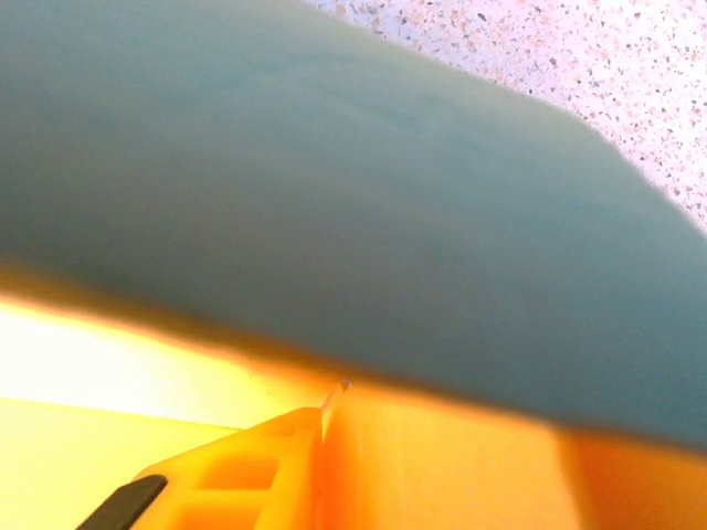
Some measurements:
Euclidean pixel (660, 138)–pixel (362, 39) (meters): 0.157
camera-to-pixel (362, 39) distance (meters): 0.167
viewer distance to pixel (643, 88) (meters): 0.211
dist pixel (628, 92) to pixel (633, 134) (meters): 0.021
depth reading for pixel (628, 92) (meters): 0.208
pixel (557, 82)/pixel (246, 441) closer to camera: pixel (246, 441)
pixel (660, 138) camera range (meters): 0.213
